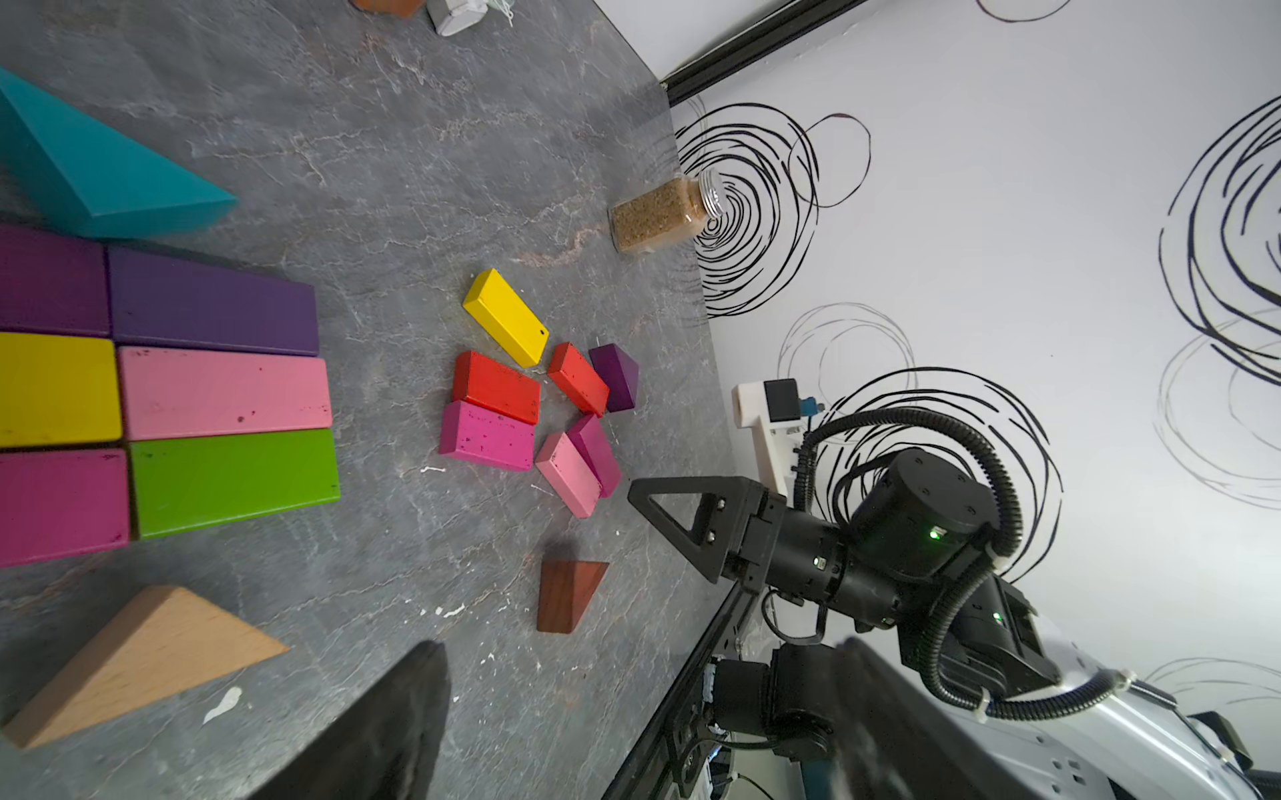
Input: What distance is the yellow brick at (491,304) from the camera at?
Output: The yellow brick at (491,304) sits about 287 mm away.
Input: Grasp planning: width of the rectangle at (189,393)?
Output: Best guess: 29 mm.
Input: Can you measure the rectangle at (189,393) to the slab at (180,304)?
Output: About 29 mm, straight-line.
